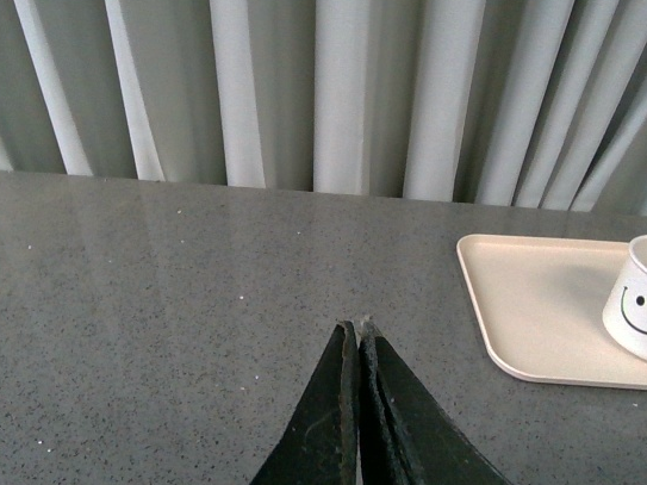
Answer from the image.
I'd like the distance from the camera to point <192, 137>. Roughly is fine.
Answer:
Somewhere near 27 inches.
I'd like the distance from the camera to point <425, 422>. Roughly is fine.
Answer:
Somewhere near 3 inches.
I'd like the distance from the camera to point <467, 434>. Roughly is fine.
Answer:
Somewhere near 14 inches.
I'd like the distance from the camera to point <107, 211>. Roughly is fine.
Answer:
Somewhere near 25 inches.
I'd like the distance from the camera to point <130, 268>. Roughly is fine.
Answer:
Somewhere near 20 inches.
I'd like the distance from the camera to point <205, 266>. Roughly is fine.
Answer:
Somewhere near 21 inches.
